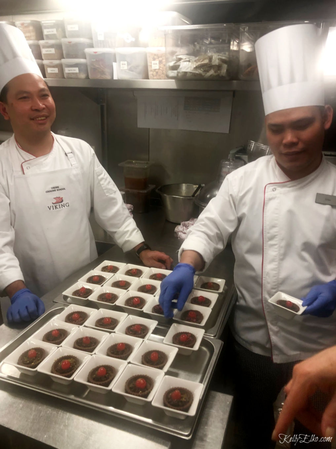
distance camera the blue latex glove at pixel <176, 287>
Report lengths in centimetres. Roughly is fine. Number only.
107
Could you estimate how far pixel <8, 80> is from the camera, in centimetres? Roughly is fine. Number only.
127
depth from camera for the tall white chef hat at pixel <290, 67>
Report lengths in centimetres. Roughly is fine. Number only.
107
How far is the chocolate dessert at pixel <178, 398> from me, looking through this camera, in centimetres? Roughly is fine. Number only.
85
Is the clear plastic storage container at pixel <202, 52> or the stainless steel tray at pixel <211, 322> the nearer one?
stainless steel tray
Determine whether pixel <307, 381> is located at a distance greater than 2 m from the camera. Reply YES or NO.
NO.
